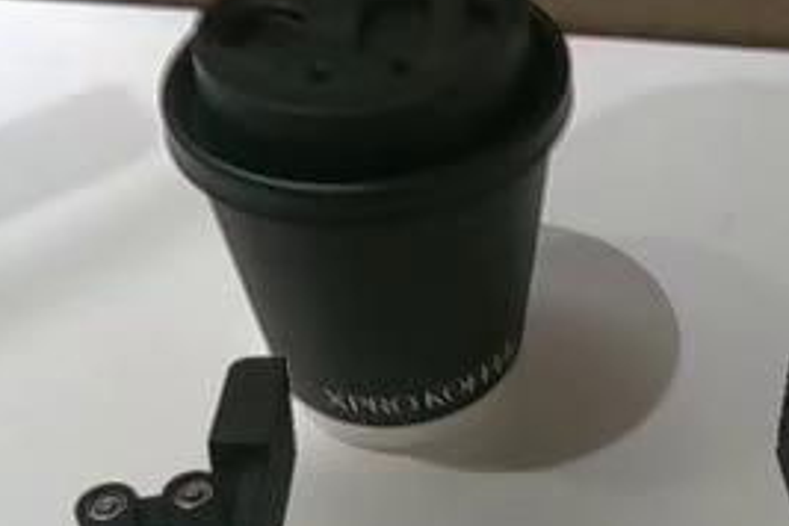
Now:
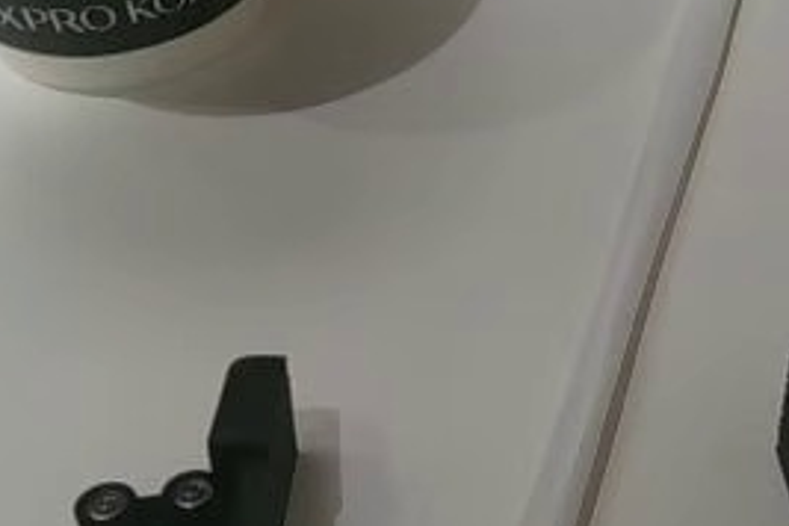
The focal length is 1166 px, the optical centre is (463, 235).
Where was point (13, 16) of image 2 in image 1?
[341, 400]
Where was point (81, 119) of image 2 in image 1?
[378, 470]
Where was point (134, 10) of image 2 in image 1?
[430, 399]
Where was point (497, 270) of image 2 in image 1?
out of view
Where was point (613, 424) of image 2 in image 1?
out of view
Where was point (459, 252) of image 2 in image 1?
out of view
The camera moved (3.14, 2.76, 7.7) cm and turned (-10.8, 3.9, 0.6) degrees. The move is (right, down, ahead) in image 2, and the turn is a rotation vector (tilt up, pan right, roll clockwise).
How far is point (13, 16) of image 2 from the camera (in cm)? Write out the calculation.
Match in image 1: (341, 400)
Lens distortion: small
Corrected for the turn = (341, 400) rotated by (10.8, -3.9, -0.6) degrees = (262, 181)
Disparity in x = 262 − 13 = 249 px
Pixels from centre = 262 − 463 = -201 px
Depth = (focal length × move right − pixels from centre × move ahead) ÷ disparity = (1166 × 3.14 − (-201) × 7.7) ÷ 249 = (3661.24 − (-1547.7)) ÷ 249 = 5208.94 ÷ 249 = 20.9 cm
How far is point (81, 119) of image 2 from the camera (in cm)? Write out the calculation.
Match in image 1: (378, 470)
Lens distortion: small
Corrected for the turn = (378, 470) rotated by (10.8, -3.9, -0.6) degrees = (301, 249)
Disparity in x = 301 − 81 = 220 px
Pixels from centre = 301 − 463 = -162 px
Depth = (focal length × move right − pixels from centre × move ahead) ÷ disparity = (1166 × 3.14 − (-162) × 7.7) ÷ 220 = (3661.24 − (-1247.4)) ÷ 220 = 4908.64 ÷ 220 = 22.3 cm
